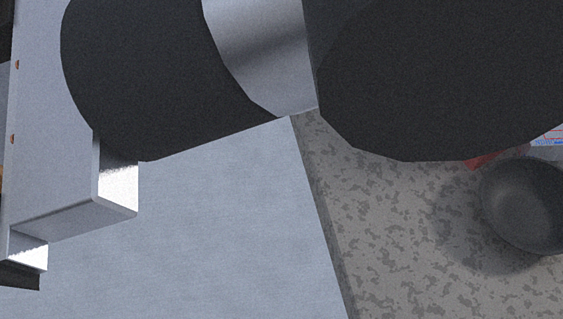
> For this image, determine the depth of pixel (526, 183). Answer in m.
0.943
> distance from camera to the bowl at pixel (524, 204), in m?
0.934
> Give me the direct distance from the bowl at pixel (524, 204) to pixel (373, 96). Answer in m.
0.675
> Depth of pixel (311, 92) from the viewer, in m?
0.328
> Ranking pixel (315, 127) and pixel (1, 68) by distance from the camera, which comes out farther?
pixel (1, 68)
> Measure pixel (548, 227) to pixel (315, 127), straight line. Answer in m.
0.241
